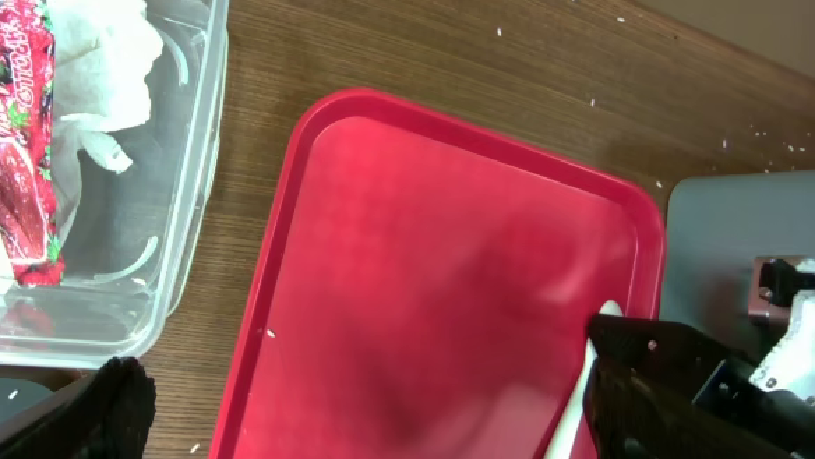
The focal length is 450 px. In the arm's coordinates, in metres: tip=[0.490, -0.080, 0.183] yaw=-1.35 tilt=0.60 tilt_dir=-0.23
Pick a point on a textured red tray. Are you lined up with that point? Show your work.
Textured red tray: pixel (454, 242)
Going straight down, the gripper lands at: (276, 298)
Error right in the picture ≈ 0.119 m
Error up in the picture ≈ 0.036 m
Picture right, in the arm's axes = (cos(yaw), sin(yaw)) = (cos(-1.35), sin(-1.35)) = (0.219, -0.976)
Picture up, in the arm's axes = (-sin(yaw), cos(yaw)) = (0.976, 0.219)
Move = error right × picture right + error up × picture up = 0.119 × (0.219, -0.976) + 0.036 × (0.976, 0.219) = (0.061, -0.108) m
New position = tip + move = (0.490, -0.080) + (0.061, -0.108) = (0.551, -0.188) m
Length of the move = √(0.061² + (-0.108)²) = 0.124 m
Lined up (within 0.02 m)? 0.124 ≥ 0.02, so no
